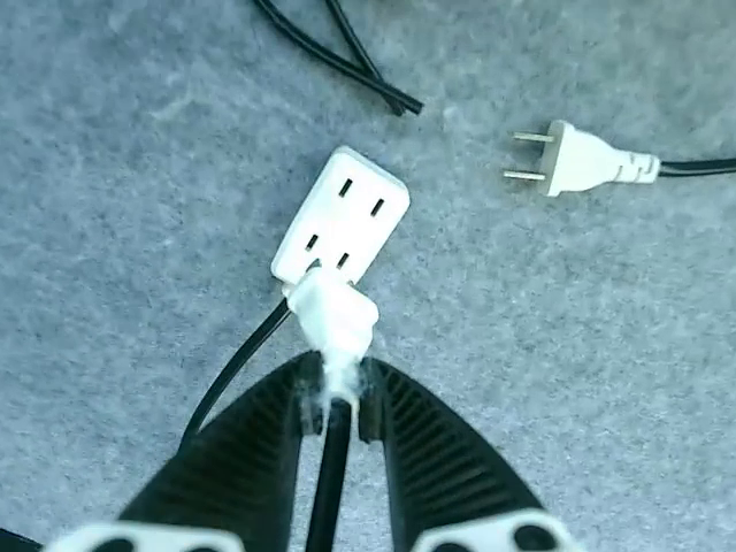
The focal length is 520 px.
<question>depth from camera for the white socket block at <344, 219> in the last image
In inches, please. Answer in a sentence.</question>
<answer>The depth is 6.5 in.</answer>
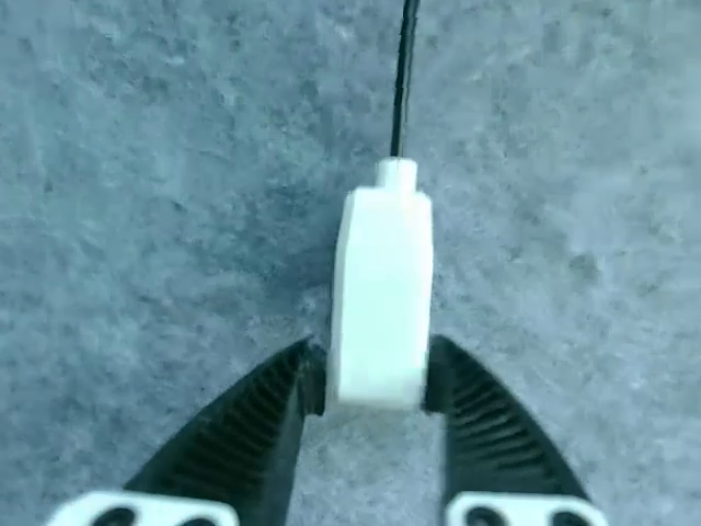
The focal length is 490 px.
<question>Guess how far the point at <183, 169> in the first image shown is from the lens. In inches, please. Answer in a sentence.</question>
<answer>I'd estimate 7.0 in.</answer>
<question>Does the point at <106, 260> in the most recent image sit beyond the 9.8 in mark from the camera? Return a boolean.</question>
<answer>False</answer>
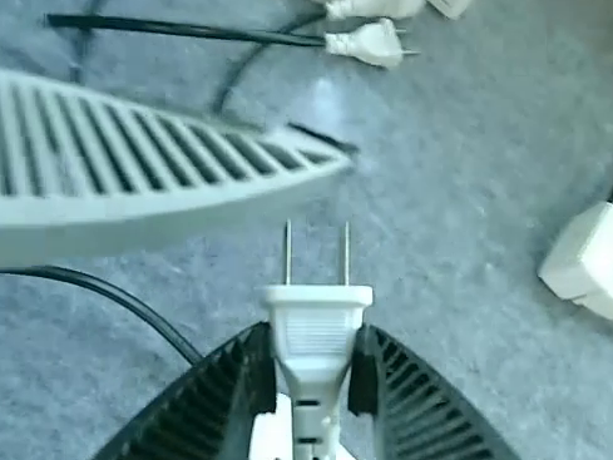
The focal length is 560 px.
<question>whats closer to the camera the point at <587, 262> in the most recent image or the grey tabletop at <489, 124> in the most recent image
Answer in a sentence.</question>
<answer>That's the point at <587, 262> in the most recent image.</answer>
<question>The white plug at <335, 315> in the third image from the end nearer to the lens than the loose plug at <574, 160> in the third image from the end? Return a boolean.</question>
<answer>True</answer>
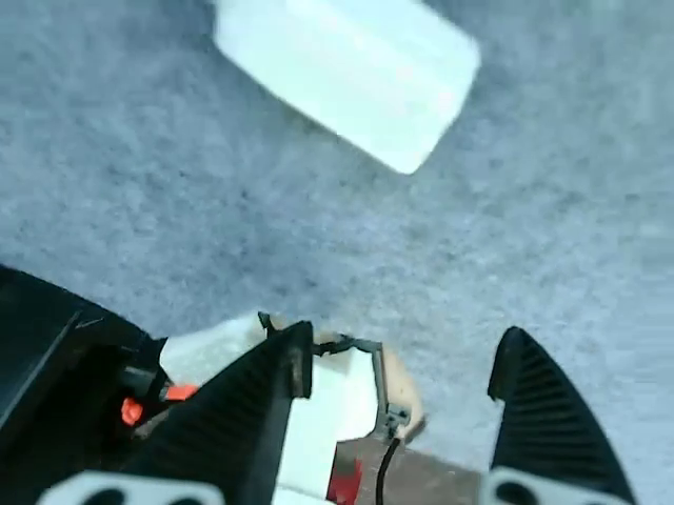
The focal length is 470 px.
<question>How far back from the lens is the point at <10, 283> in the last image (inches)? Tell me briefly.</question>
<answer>Estimated at 8.1 in.</answer>
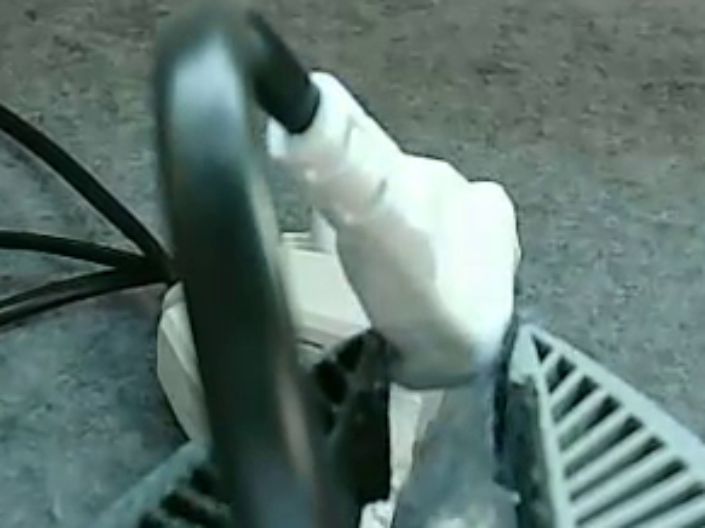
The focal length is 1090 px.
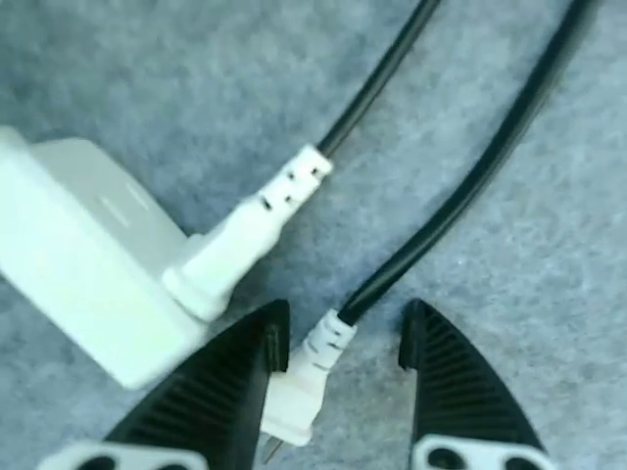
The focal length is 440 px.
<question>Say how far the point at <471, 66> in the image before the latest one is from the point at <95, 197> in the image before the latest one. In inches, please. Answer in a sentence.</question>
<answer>My estimate is 5.2 in.</answer>
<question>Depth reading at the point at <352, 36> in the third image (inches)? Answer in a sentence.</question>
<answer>I'd estimate 10.9 in.</answer>
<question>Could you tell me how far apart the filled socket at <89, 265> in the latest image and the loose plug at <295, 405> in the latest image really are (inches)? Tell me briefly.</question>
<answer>roughly 2.4 in</answer>
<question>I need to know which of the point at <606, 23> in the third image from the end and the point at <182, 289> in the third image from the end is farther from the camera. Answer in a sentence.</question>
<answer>That's the point at <182, 289> in the third image from the end.</answer>
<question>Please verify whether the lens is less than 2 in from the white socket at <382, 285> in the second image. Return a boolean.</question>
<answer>False</answer>
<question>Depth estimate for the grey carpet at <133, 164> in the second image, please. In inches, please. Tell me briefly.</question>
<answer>Somewhere near 4.7 in.</answer>
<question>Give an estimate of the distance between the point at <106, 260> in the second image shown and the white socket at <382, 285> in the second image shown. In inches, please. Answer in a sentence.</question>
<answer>It's about 2.7 in.</answer>
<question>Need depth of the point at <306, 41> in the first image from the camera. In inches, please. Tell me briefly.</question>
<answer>Roughly 6.2 in from the viewpoint.</answer>
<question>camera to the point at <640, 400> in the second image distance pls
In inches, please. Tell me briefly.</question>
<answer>About 5.6 in from the camera.</answer>
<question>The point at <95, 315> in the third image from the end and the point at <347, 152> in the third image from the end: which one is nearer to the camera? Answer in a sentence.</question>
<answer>The point at <347, 152> in the third image from the end is the nearer one.</answer>
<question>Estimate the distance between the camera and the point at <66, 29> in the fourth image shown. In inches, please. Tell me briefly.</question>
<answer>4.6 in, roughly.</answer>
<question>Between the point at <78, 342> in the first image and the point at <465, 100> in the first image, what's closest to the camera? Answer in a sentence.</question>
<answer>It looks like the point at <465, 100> in the first image is nearer.</answer>
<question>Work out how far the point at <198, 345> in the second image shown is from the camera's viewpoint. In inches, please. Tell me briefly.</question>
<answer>Maybe 4.9 in.</answer>
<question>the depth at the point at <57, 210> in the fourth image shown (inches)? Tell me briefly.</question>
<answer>About 6.6 in.</answer>
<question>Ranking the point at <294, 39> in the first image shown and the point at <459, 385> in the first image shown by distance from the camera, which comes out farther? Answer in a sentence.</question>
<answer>The point at <459, 385> in the first image shown is more distant.</answer>
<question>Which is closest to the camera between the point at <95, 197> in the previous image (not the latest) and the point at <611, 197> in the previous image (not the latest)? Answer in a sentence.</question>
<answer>The point at <95, 197> in the previous image (not the latest) sits closer.</answer>
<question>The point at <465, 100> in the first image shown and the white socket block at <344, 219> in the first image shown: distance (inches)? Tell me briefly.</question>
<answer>Straight line: 2.2 in.</answer>
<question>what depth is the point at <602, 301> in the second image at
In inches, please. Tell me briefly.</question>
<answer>Somewhere near 5.4 in.</answer>
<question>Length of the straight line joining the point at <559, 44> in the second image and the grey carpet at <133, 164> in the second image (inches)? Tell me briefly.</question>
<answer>roughly 4.5 in</answer>
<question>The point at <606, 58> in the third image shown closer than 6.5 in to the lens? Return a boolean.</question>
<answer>False</answer>
